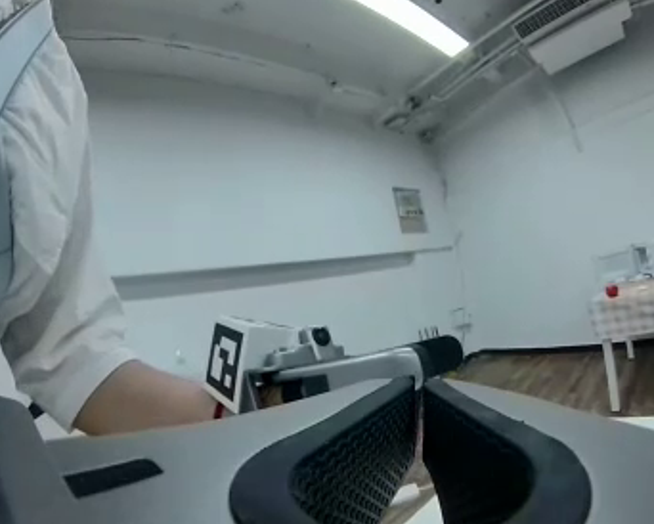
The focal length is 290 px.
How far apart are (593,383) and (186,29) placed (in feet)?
13.43

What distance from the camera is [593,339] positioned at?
1.93 m

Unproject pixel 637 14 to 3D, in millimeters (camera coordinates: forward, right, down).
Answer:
(1032, 2631, -2309)

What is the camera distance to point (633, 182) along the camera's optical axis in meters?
1.48

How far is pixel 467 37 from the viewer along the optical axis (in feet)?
5.22

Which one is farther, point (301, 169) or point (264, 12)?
point (301, 169)

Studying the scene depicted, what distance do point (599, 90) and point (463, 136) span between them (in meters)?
1.66

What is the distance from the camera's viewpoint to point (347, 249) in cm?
266.0

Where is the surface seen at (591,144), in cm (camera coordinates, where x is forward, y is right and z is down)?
(175.3, 235.0, -107.6)

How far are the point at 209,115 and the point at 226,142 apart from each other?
0.923ft

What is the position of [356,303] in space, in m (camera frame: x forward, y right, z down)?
(2.687, 0.265, 0.383)

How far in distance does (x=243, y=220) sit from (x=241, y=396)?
7.317ft

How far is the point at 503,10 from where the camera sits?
1.71 meters

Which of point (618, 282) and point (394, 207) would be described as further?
point (394, 207)

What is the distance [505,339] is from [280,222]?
2.68m

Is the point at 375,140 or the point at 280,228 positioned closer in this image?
the point at 280,228

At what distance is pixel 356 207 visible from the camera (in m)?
2.77

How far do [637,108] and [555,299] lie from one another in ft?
6.66

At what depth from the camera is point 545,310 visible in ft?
7.72

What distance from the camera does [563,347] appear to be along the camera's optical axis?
221.2 centimetres

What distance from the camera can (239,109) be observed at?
2.40m
